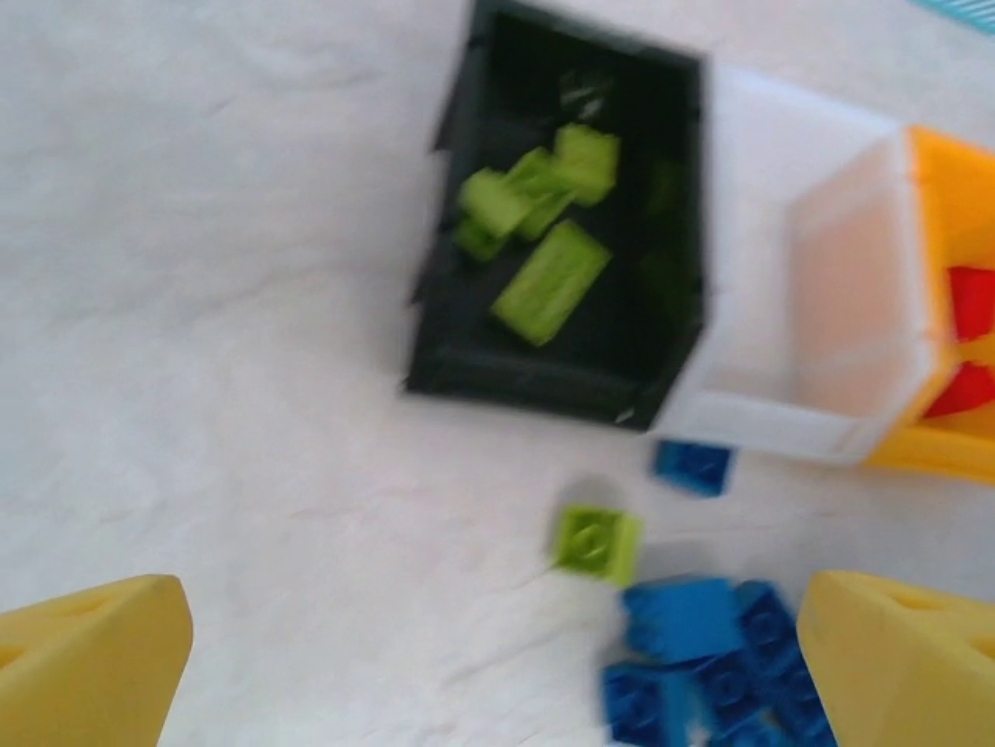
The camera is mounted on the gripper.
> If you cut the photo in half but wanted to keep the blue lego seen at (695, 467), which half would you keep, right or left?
Right.
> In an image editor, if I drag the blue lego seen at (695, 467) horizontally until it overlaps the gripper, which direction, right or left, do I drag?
Left.
